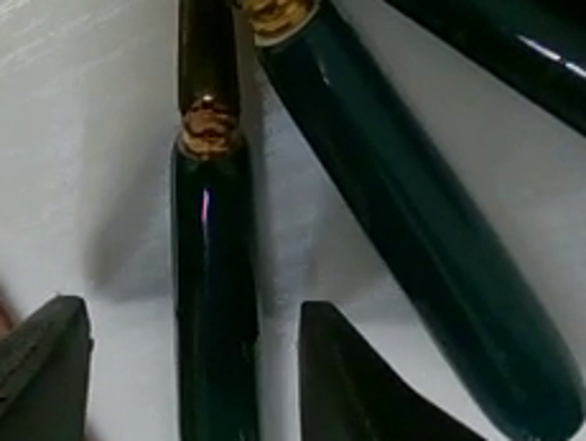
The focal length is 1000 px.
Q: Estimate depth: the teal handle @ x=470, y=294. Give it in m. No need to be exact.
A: 0.13 m
